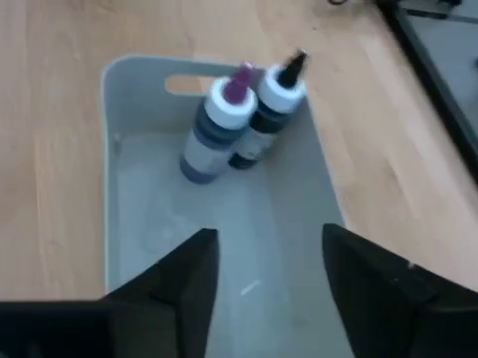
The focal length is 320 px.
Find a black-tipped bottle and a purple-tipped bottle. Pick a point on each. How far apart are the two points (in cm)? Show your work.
Black-tipped bottle: at (282, 85), depth ≈ 19.4 cm
Purple-tipped bottle: at (229, 105), depth ≈ 18.6 cm
Offset in the image plane ≈ 3.5 cm
Depth offset = 19.4 - 18.6 = 0.8 cm
Straight-line distance = sqrt(offset in the image plane^2 + depth offset^2) = sqrt(3.5^2 + 0.8^2) = 3.6 cm
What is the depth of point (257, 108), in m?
0.208
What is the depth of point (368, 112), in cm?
36.3
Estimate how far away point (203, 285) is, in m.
0.081
